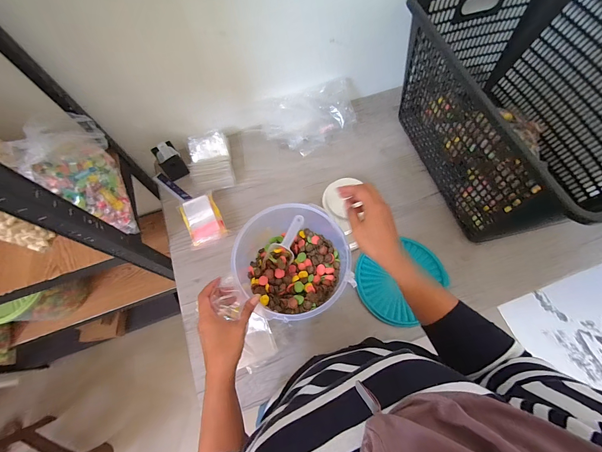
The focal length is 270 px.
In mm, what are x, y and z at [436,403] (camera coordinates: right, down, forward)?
(107, 140, 215)

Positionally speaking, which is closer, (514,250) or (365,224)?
(365,224)

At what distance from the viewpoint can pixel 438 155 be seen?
653 millimetres

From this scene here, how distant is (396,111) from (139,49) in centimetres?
67.6

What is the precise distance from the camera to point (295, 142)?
75.7cm

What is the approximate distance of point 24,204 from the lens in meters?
0.383

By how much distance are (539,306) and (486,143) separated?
88.8cm

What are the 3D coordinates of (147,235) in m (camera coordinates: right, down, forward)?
(-0.584, 0.036, 1.037)

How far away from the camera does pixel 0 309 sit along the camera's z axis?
0.700 m

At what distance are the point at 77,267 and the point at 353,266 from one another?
60.8cm

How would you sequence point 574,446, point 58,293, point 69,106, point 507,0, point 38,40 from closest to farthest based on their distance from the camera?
point 574,446 < point 38,40 < point 69,106 < point 507,0 < point 58,293

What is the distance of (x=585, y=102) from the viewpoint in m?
0.635

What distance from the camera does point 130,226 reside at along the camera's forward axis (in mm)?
608

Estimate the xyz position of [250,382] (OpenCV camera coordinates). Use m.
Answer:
(-0.107, 0.330, 0.576)

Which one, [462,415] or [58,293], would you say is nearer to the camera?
[462,415]

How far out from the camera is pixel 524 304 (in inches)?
42.07

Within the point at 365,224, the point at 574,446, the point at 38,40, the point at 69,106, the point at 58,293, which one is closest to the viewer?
the point at 574,446

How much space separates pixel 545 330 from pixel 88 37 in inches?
63.51

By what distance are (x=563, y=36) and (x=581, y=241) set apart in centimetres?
49.0

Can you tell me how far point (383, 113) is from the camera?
32.20 inches

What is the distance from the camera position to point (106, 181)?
563mm

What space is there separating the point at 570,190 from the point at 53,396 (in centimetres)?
210.0

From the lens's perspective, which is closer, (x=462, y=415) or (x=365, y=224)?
(x=462, y=415)
